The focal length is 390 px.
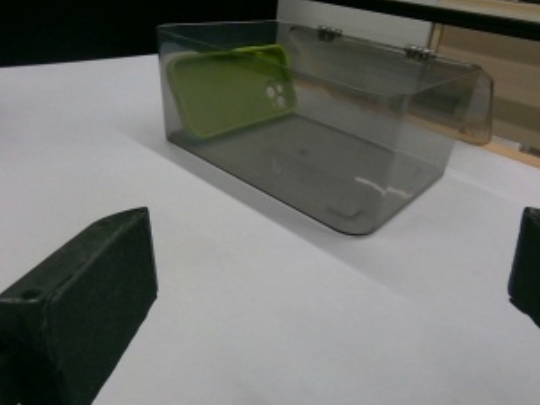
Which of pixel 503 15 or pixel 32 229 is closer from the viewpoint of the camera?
pixel 32 229

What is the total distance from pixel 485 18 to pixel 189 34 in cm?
96.2

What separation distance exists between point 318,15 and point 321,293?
5.530 feet

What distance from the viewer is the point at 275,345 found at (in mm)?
183

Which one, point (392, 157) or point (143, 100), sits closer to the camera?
point (392, 157)

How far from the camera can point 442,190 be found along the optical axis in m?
0.32

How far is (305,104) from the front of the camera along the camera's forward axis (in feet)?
0.79

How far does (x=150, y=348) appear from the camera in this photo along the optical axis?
0.585 ft

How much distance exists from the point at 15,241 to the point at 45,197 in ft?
0.16

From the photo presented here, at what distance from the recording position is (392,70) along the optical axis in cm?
36.5

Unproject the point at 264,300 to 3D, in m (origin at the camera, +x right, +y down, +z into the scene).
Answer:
(-0.002, 0.052, 0.207)

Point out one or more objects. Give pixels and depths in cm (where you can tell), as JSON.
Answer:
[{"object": "lime-green phone case", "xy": [227, 91], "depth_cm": 28.6}, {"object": "clear smoky plastic box", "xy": [321, 118]}]

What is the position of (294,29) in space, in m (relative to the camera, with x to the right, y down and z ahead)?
(0.028, -0.187, 0.415)

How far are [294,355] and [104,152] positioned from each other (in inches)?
9.85

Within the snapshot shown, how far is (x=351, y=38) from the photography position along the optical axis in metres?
0.38

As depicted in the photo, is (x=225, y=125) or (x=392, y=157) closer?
(x=392, y=157)

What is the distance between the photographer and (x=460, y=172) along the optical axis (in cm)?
35.6

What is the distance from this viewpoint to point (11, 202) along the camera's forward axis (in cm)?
26.9
